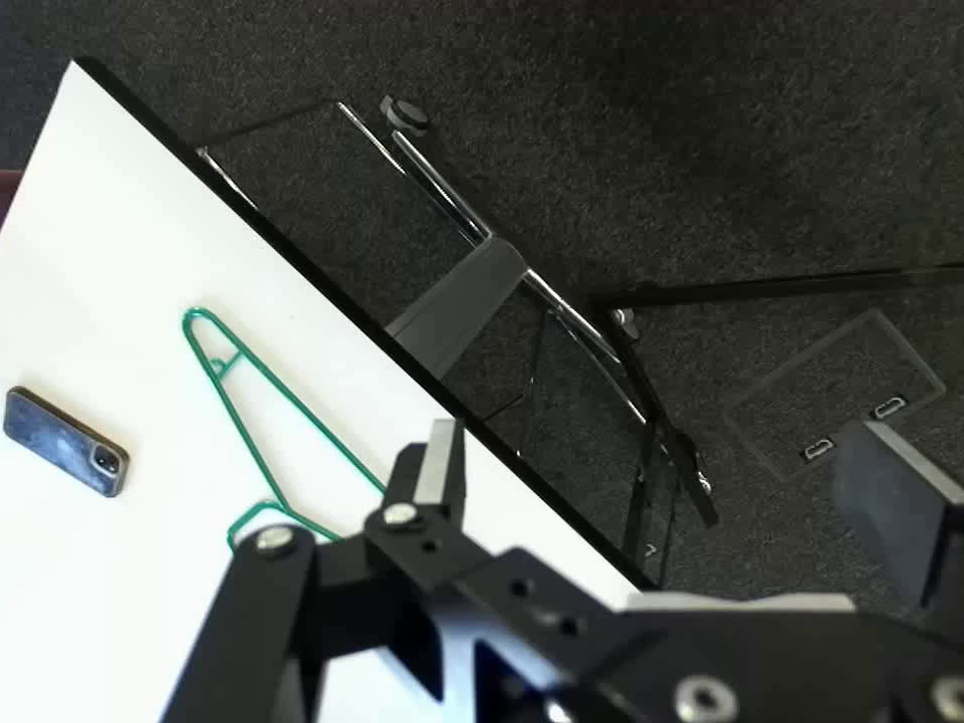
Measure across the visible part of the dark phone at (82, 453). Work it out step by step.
True span ≈ 15.5 cm
Edge pixels: (6, 405), (124, 480)
Span in pixels = √((124 − 6)² + (480 − 405)²) = 140 px
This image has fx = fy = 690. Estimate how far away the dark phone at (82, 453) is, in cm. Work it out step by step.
Depth = focal length × true span ÷ span in pixels = 690 × 15.5 ÷ 140 = 76.4 cm
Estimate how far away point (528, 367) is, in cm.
142.4
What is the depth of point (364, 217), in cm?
138.9
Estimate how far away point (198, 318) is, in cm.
64.9
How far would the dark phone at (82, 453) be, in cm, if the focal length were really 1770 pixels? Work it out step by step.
Depth = focal length × true span ÷ span in pixels = 1770 × 15.5 ÷ 140 = 196.0 cm
